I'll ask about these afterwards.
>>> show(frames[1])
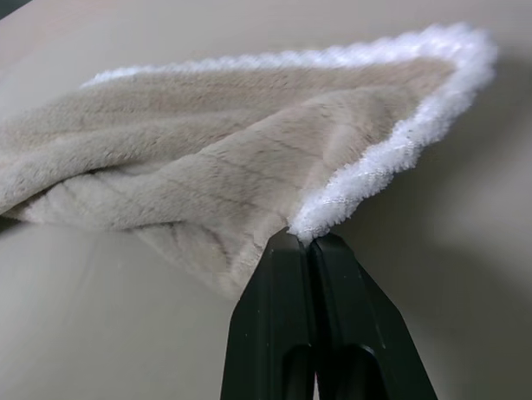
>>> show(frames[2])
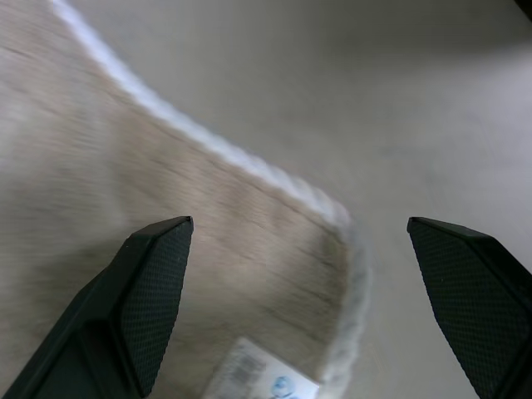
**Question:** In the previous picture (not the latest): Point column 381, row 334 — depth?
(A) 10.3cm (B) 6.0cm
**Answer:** (B) 6.0cm

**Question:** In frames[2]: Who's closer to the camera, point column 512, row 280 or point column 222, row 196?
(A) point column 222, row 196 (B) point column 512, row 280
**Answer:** (B) point column 512, row 280

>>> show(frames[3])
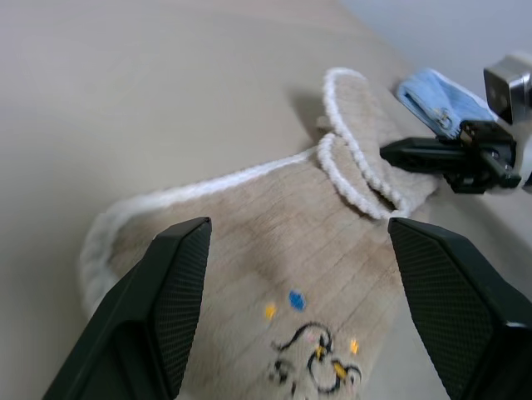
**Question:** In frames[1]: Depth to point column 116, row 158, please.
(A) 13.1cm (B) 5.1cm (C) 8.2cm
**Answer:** (A) 13.1cm

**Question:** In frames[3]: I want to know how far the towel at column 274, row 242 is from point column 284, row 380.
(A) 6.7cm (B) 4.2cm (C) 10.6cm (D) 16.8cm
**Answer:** (A) 6.7cm

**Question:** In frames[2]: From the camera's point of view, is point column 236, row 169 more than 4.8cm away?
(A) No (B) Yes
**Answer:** (B) Yes

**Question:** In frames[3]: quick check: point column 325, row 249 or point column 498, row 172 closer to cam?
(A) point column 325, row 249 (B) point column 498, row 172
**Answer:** (A) point column 325, row 249

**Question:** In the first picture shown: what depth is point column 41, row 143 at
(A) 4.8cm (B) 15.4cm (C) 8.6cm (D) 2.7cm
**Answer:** (B) 15.4cm

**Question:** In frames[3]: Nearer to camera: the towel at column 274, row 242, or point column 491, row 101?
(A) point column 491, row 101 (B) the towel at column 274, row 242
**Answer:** (B) the towel at column 274, row 242

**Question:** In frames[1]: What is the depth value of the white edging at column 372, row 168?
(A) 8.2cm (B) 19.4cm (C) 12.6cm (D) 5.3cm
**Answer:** (A) 8.2cm

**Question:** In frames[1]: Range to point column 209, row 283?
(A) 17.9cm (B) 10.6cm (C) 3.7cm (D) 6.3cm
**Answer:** (B) 10.6cm

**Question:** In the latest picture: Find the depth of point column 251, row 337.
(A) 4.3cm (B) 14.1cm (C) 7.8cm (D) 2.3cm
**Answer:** (B) 14.1cm

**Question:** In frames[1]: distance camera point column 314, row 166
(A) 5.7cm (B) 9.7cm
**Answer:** (B) 9.7cm

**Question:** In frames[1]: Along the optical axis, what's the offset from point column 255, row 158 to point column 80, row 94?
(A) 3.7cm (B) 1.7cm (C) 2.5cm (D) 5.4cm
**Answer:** (D) 5.4cm

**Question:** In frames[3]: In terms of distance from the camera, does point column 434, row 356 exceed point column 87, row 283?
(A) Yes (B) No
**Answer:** (B) No

